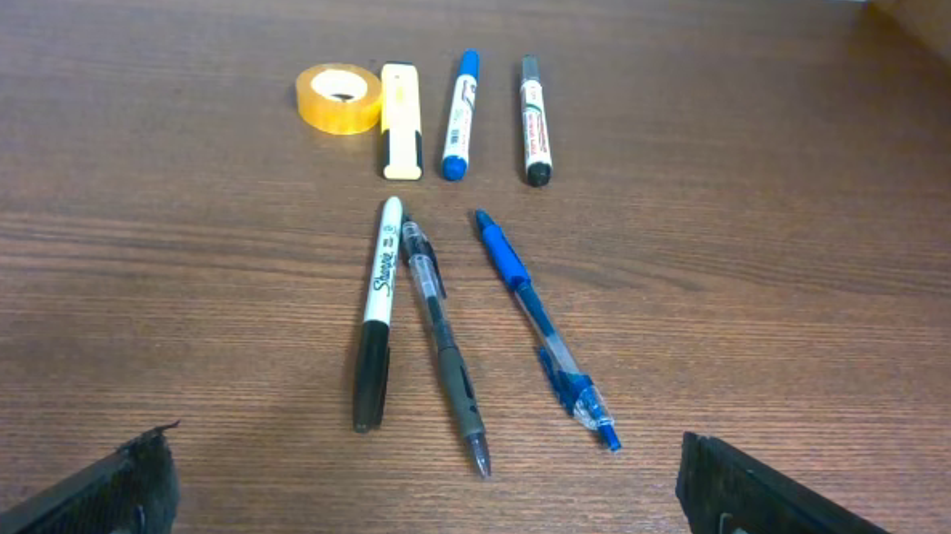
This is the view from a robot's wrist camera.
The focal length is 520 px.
<question>Compared with the Sharpie marker at (371,363), does the blue-capped marker at (464,93) need the focus ring turned more toward infinity?</question>
<answer>yes</answer>
<question>For which would a laser rangefinder at the camera measure a shorter light flight time: the Sharpie marker at (371,363) or the blue-capped marker at (464,93)?</question>
<answer>the Sharpie marker</answer>
